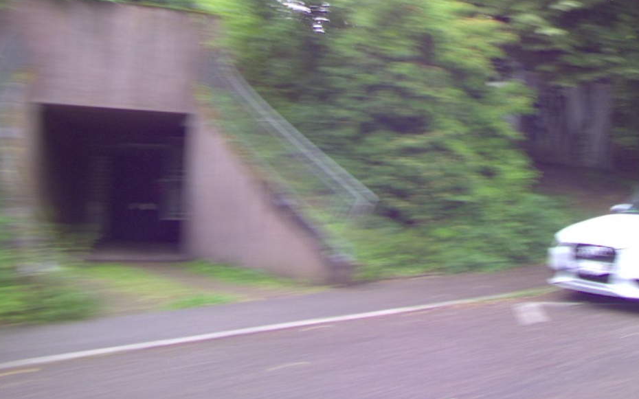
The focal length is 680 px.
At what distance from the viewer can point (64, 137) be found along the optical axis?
19.5 metres

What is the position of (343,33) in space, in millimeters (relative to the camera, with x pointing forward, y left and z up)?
(11523, -420, 2722)

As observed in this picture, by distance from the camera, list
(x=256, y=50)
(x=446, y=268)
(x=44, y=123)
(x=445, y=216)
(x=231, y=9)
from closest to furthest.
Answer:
(x=446, y=268) → (x=445, y=216) → (x=231, y=9) → (x=256, y=50) → (x=44, y=123)

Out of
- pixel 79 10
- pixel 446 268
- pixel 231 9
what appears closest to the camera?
pixel 446 268

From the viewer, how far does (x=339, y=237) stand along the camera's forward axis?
934 centimetres

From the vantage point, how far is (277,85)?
1477 centimetres

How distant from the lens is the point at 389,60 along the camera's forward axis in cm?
1025

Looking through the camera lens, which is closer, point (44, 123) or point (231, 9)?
point (231, 9)

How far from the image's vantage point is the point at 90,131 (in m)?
21.9

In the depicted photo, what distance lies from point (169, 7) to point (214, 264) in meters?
6.72

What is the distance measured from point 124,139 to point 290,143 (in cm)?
1057

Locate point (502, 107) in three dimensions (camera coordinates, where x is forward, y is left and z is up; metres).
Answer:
(11.34, -3.13, 1.51)

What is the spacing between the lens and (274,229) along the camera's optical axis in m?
10.6

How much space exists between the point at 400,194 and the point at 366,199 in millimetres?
588

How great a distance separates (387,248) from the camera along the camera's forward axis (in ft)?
31.8

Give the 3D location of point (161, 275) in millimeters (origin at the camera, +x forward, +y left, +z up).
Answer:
(11981, 2643, -1215)

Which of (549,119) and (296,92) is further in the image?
(549,119)

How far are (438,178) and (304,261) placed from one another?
228cm

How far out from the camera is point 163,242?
68.8 feet

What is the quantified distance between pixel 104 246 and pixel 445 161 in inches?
483

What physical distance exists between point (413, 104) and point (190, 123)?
793 centimetres

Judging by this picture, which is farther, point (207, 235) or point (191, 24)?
point (191, 24)

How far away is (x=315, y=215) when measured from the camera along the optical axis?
10.6 m
